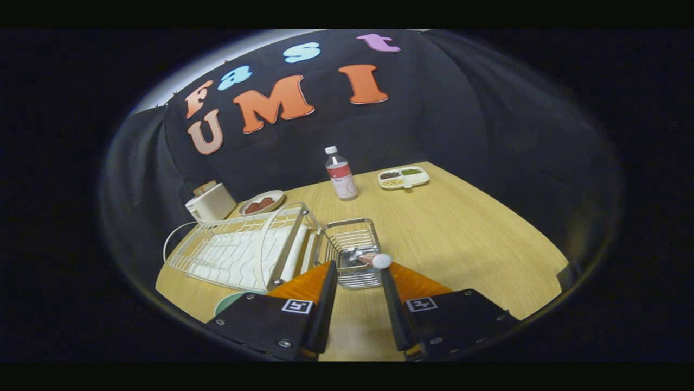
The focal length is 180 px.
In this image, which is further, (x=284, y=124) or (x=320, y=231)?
(x=284, y=124)

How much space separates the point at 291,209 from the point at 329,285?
0.307m

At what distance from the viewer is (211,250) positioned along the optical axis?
40.3 centimetres

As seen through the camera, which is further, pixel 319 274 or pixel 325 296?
pixel 319 274

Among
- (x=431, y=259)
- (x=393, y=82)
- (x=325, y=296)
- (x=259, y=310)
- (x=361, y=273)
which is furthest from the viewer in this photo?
(x=393, y=82)

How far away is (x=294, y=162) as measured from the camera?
67.4cm

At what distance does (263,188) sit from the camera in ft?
2.397

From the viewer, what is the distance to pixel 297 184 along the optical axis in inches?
28.51

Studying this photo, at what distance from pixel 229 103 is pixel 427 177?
0.872 meters

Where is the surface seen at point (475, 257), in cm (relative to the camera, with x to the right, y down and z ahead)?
(21.1, 10.7, 23.6)

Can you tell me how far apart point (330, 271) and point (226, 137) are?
82.9cm

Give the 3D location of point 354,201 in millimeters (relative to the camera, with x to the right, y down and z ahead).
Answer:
(8, -5, 511)

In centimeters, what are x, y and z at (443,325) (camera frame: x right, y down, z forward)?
(3.9, 6.0, 5.0)

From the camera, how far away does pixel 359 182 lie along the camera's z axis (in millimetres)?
616

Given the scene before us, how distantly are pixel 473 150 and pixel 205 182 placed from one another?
1.339m

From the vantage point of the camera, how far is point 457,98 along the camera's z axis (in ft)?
1.678

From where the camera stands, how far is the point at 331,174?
0.476 metres

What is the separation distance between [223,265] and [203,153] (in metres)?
0.703

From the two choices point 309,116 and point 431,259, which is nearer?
point 431,259

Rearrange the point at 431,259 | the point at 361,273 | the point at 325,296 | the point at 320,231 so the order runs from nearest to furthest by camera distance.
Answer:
the point at 325,296 < the point at 361,273 < the point at 431,259 < the point at 320,231

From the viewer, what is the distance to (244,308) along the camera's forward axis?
6.1cm

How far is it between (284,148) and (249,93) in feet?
1.117

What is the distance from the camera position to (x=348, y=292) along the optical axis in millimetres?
243
